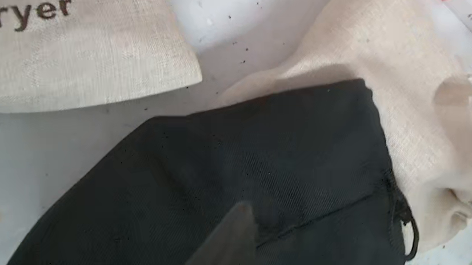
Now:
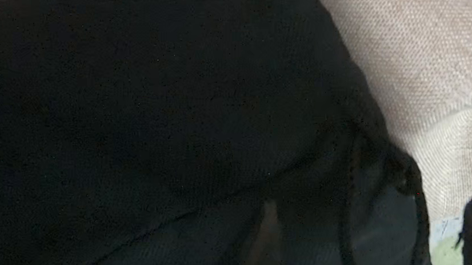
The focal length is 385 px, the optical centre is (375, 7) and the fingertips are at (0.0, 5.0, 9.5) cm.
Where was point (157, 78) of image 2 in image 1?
[303, 153]
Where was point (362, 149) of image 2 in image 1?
[387, 196]
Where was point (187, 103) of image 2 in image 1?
[314, 166]
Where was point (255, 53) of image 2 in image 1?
[347, 145]
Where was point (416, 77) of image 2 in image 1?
[412, 163]
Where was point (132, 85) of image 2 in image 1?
[291, 156]
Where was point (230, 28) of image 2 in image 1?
[338, 133]
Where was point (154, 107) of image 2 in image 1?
[299, 167]
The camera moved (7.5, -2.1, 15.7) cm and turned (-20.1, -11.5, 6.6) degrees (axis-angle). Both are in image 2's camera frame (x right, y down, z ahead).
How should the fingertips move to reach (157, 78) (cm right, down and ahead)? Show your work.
In image 1: (303, 153)
Lens distortion: small
Without the rotation = (303, 153) rotated by (20.1, 11.5, -6.6) degrees = (392, 13)
Disparity in x = 392 - 157 = 235 px
Pixels from centre = 392 - 375 = 17 px
Depth = (focal length * move right - pixels from centre * move ahead) / disparity = (385 * 7.5 - 17 * 15.7) / 235 = (2887.5 - 266.9) / 235 = 2620.6 / 235 = 11.2 cm
Right of the camera = (x - centre x) * depth / focal length = (157 - 375) * 11.2 / 385 = -6.3 cm
Down from the camera = (y - centre y) * depth / focal length = (78 - 7) * 11.2 / 385 = 2.1 cm
Offset = (right, down, depth) - fingertips = (-6.3, 2.1, 11.2) - (0.0, 5.0, 9.5) = (-6.3, -2.9, 1.7) cm
Between the fingers? no
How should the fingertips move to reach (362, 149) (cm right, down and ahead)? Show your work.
In image 1: (387, 196)
Lens distortion: small
Without the rotation = (387, 196) rotated by (20.1, 11.5, -6.6) degrees = (474, 44)
Disparity in x = 474 - 362 = 112 px
Pixels from centre = 474 - 375 = 99 px
Depth = (focal length * move right - pixels from centre * move ahead) / disparity = (385 * 7.5 - 99 * 15.7) / 112 = (2887.5 - 1554.3) / 112 = 1333.2 / 112 = 11.9 cm
Right of the camera ≈ -0.4 cm
Down from the camera ≈ 4.1 cm
Offset = (right, down, depth) - fingertips = (-0.4, 4.1, 11.9) - (0.0, 5.0, 9.5) = (-0.4, -0.9, 2.4) cm
Between the fingers? no
